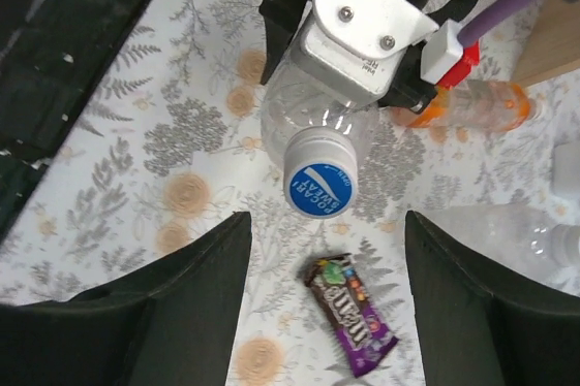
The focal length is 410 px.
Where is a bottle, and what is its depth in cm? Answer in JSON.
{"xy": [315, 138], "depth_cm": 16.4}
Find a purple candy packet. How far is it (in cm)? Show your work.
Pixel: (366, 338)
Edge pixels: (323, 258), (379, 363)
Apparent span = √((379 - 323)² + (363 - 258)²) = 119 px
True span ≈ 12.7 cm
Depth = focal length × true span / apparent span = 410 × 12.7 / 119 = 43.8 cm
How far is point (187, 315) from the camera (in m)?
0.084
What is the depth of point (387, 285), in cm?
45.4
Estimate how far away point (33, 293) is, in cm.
31.7
